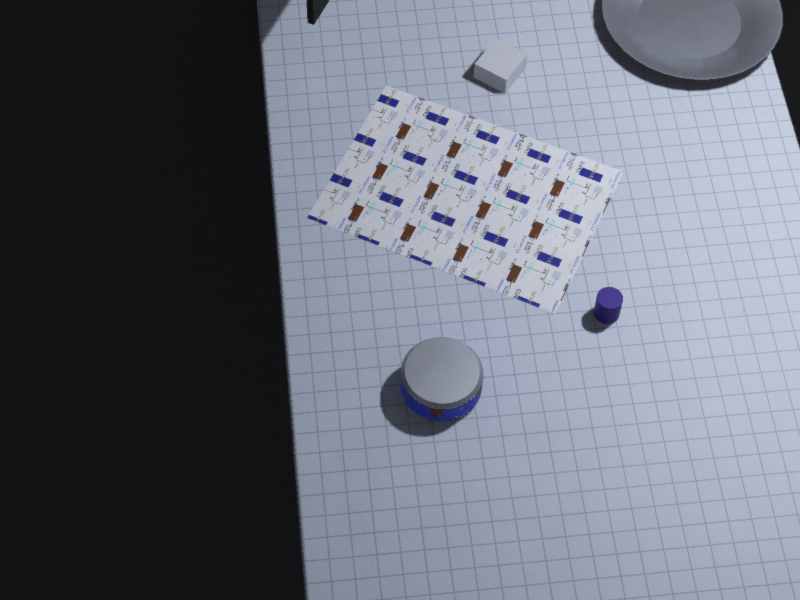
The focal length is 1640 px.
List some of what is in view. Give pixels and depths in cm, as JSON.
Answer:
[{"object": "can", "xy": [441, 379], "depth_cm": 167.4}]

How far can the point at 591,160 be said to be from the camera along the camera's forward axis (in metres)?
1.870

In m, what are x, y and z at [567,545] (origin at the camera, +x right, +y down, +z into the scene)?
(0.165, 0.242, 1.616)

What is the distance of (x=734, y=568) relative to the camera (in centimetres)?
160.5

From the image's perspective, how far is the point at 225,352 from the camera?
2.701m

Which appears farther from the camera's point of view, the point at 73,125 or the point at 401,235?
the point at 73,125

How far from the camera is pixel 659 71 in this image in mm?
1914

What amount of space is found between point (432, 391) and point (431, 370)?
0.025m

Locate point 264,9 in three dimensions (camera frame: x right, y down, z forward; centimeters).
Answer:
(-16.4, -35.2, 198.7)

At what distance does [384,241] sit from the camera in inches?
71.12

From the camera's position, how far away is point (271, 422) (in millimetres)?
2632

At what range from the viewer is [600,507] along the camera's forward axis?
163.8 cm

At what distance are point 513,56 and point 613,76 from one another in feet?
0.402

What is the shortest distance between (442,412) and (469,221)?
25.7 cm

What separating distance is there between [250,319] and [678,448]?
3.917 ft

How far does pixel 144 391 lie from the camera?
8.726ft

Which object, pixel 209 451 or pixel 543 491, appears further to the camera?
pixel 209 451

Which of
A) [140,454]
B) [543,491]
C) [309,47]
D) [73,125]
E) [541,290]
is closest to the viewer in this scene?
[543,491]
